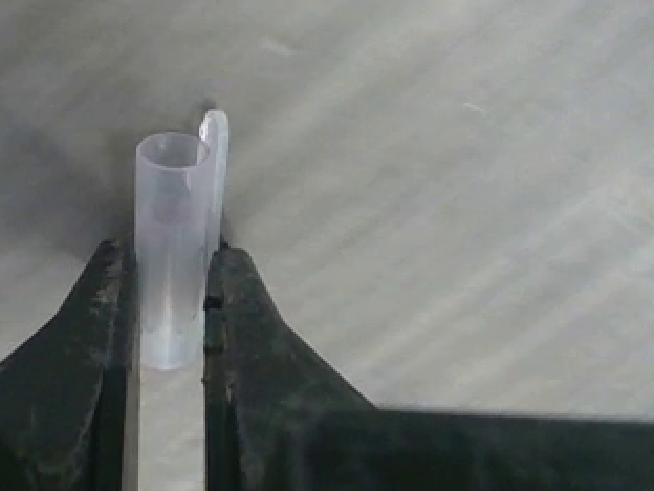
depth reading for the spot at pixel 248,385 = 87 mm
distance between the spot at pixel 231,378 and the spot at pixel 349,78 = 63 mm
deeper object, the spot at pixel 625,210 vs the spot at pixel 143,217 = the spot at pixel 625,210
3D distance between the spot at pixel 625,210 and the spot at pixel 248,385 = 98 mm
